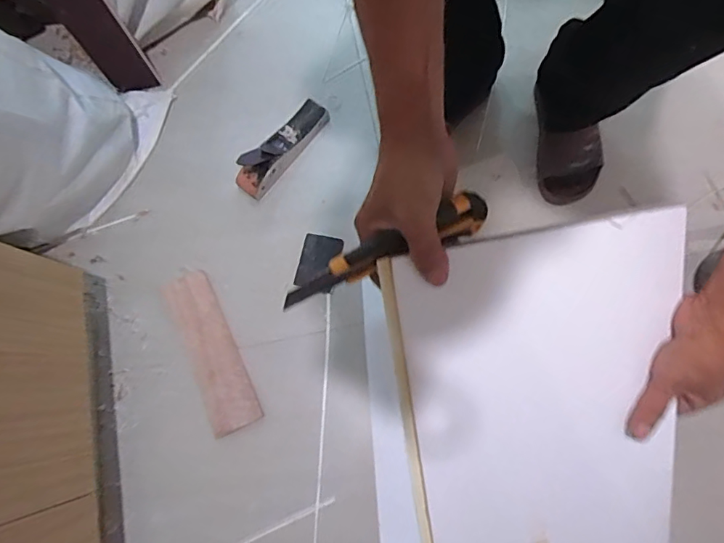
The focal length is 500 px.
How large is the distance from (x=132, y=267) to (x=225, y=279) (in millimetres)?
168

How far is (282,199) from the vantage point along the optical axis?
2.908 feet

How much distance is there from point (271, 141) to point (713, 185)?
770mm

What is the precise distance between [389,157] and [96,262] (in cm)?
70.9

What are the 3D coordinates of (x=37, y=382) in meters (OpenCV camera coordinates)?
(-0.411, 0.140, 0.642)

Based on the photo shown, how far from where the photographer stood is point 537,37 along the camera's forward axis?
98.9 centimetres

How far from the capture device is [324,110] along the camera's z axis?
910 millimetres

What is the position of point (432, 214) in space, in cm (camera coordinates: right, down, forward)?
(5.3, -4.3, 36.8)

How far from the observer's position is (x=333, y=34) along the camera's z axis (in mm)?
945

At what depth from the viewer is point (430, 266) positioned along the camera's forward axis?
37.4 cm

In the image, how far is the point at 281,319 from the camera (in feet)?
2.744

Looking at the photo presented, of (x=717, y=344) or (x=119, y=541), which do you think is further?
(x=119, y=541)

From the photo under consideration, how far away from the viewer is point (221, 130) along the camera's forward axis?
943 millimetres

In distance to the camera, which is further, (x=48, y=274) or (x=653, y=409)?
(x=48, y=274)

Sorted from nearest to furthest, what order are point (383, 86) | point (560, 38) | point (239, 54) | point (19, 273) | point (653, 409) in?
point (383, 86) < point (653, 409) < point (19, 273) < point (560, 38) < point (239, 54)

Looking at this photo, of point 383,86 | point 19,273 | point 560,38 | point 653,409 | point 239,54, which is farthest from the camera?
point 239,54

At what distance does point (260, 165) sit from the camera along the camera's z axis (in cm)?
86.8

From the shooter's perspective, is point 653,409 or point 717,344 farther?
point 653,409

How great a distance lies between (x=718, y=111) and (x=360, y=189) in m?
0.629

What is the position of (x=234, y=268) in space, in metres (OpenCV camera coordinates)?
(-0.217, -0.006, 0.856)

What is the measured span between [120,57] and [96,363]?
20.73 inches

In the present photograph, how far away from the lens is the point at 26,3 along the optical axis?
939mm

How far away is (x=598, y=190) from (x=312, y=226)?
1.653 feet
